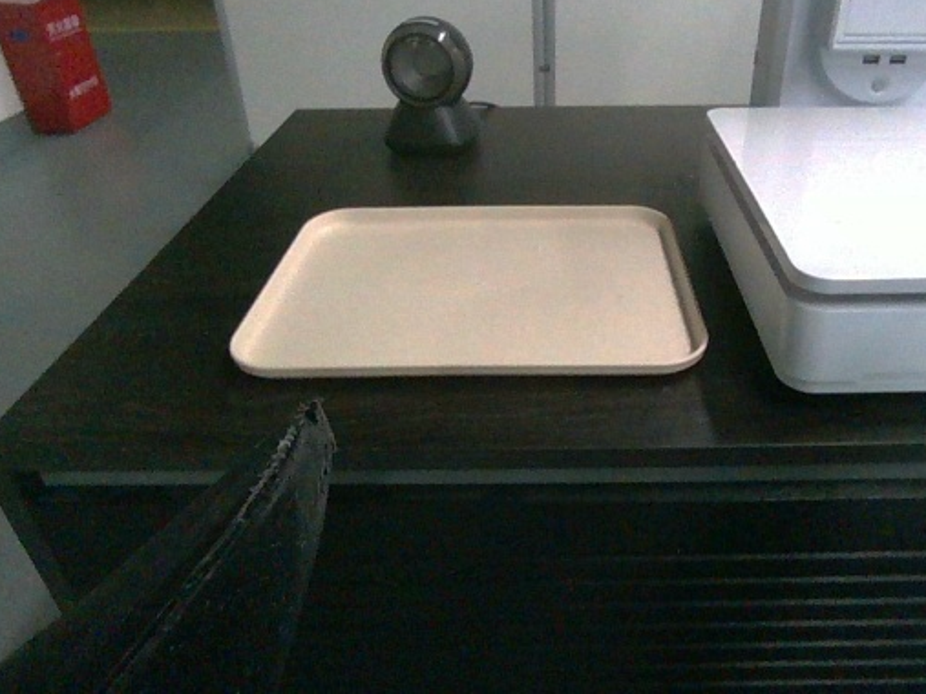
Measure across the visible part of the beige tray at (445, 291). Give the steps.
True size ~ 29.7 cm
Opposite edges: (261, 293), (690, 289)
Size in the image = sqrt((690 - 261)**2 + (293 - 289)**2) = 429 px
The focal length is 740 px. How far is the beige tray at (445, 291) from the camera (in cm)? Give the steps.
Depth = focal length * true size / size in the image = 740 * 29.7 / 429 = 51.2 cm
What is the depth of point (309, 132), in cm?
80.8
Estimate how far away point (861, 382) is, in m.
0.397
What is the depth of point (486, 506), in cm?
40.5
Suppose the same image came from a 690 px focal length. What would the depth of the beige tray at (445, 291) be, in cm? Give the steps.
Depth = focal length * true size / size in the image = 690 * 29.7 / 429 = 47.8 cm
